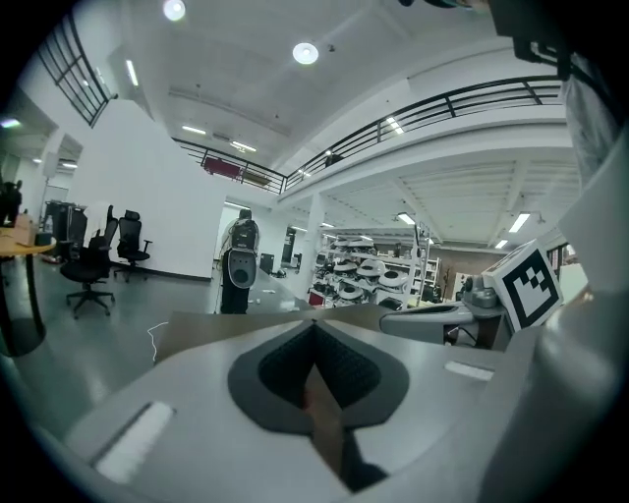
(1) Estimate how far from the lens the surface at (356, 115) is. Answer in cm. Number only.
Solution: 316.1
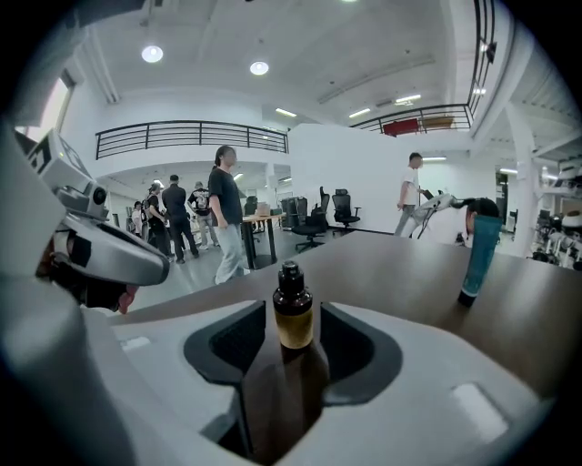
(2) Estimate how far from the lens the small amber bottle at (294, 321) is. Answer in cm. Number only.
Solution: 9.5
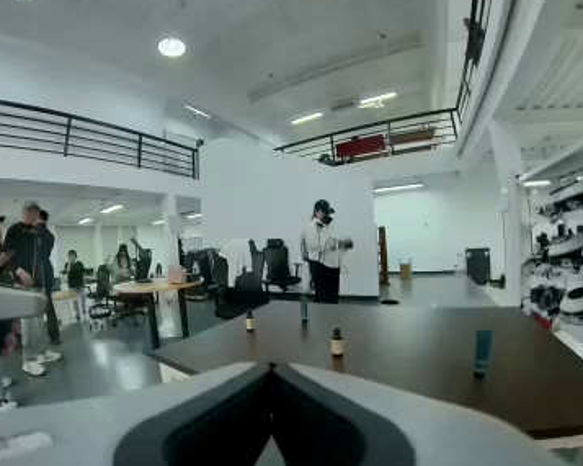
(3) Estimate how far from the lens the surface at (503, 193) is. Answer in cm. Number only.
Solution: 232.5
